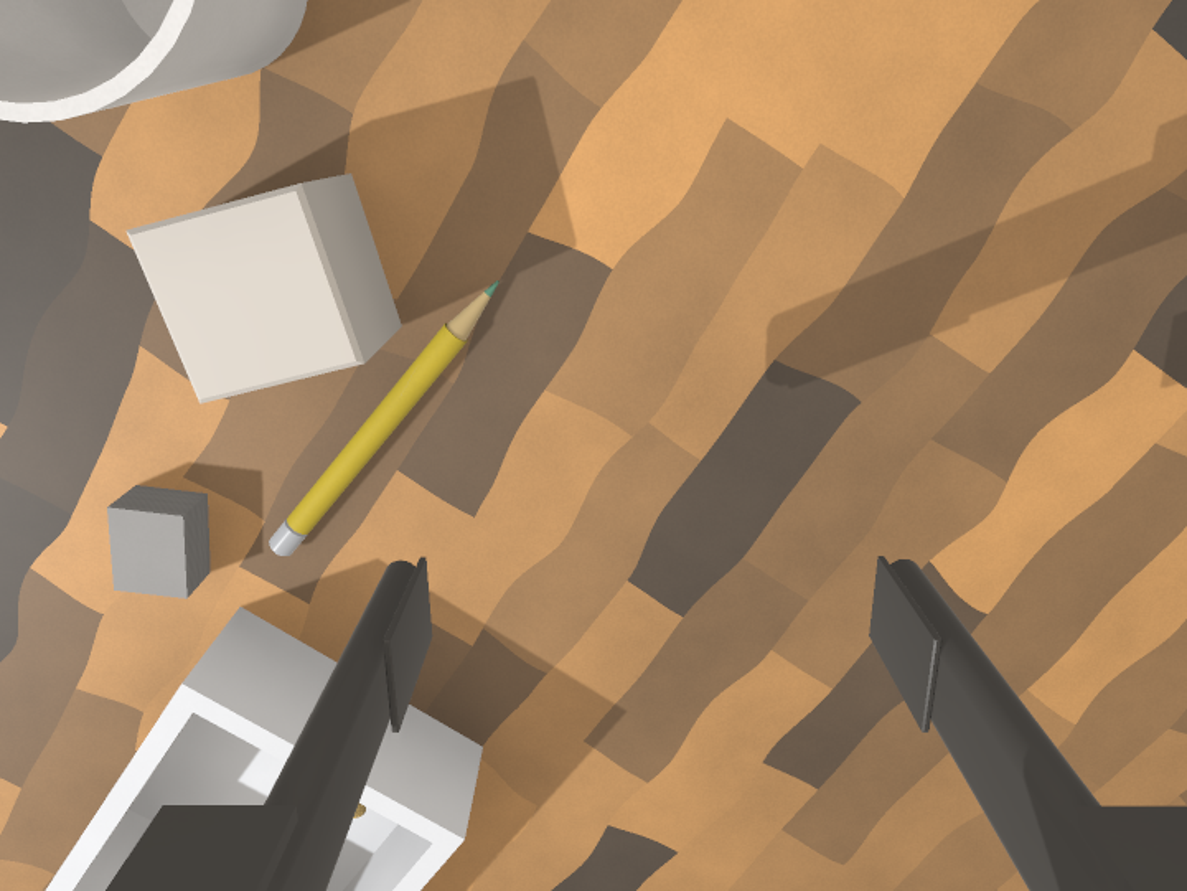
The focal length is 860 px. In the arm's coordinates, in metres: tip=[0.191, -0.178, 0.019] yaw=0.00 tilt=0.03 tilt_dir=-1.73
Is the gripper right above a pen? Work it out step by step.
Pen: at (378, 426)
Going straight down, the gripper lands at: (638, 471)
Error right in the picture: about -0.073 m
Error up in the picture: about 0.017 m
Picture right, in the arm's axes = (cos(yaw), sin(yaw)) = (cos(0.00), sin(0.00)) = (1.000, 0.000)
Picture up, in the arm's axes = (-sin(yaw), cos(yaw)) = (0.000, 1.000)
Move = error right * picture right + error up * picture up = -0.073 * (1.000, 0.000) + 0.017 * (0.000, 1.000) = (-0.073, 0.017) m
Goal = tip + move = (0.191, -0.178) + (-0.073, 0.017) = (0.118, -0.161) m
Distance to move = sqrt((-0.073)^2 + 0.017^2) = 0.075 m
Lined up (within 0.02 m)? 0.075 >= 0.02, so no
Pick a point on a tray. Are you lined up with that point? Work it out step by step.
Tray: at (271, 711)
Going straight down, the gripper lands at: (638, 471)
Error right in the picture: about -0.105 m
Error up in the picture: about -0.060 m
Picture right, in the arm's axes = (cos(yaw), sin(yaw)) = (cos(0.00), sin(0.00)) = (1.000, 0.000)
Picture up, in the arm's axes = (-sin(yaw), cos(yaw)) = (0.000, 1.000)
Move = error right * picture right + error up * picture up = -0.105 * (1.000, 0.000) + (-0.060) * (0.000, 1.000) = (-0.105, -0.060) m
Goal = tip + move = (0.191, -0.178) + (-0.105, -0.060) = (0.086, -0.238) m
Distance to move = sqrt((-0.105)^2 + (-0.060)^2) = 0.121 m
Lined up (within 0.02 m)? 0.121 >= 0.02, so no
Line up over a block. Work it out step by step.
Block: at (269, 287)
Going straight down, the gripper lands at: (638, 471)
Error right in the picture: about -0.084 m
Error up in the picture: about 0.062 m
Picture right, in the arm's axes = (cos(yaw), sin(yaw)) = (cos(0.00), sin(0.00)) = (1.000, 0.000)
Picture up, in the arm's axes = (-sin(yaw), cos(yaw)) = (0.000, 1.000)
Move = error right * picture right + error up * picture up = -0.084 * (1.000, 0.000) + 0.062 * (0.000, 1.000) = (-0.084, 0.062) m
Goal = tip + move = (0.191, -0.178) + (-0.084, 0.062) = (0.107, -0.116) m
Distance to move = sqrt((-0.084)^2 + 0.062^2) = 0.104 m
Already lined up (within 0.02 m)? 0.104 >= 0.02, so no
